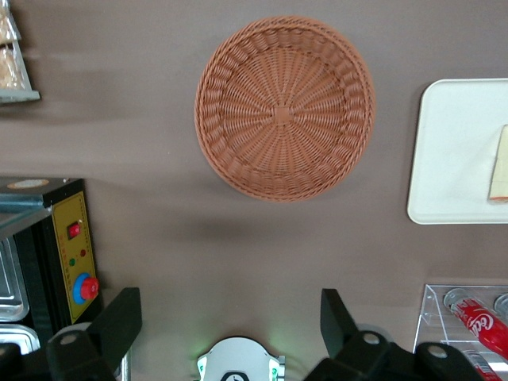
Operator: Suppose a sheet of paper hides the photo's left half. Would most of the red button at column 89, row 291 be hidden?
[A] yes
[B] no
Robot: A
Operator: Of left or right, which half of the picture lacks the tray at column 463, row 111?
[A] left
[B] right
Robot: A
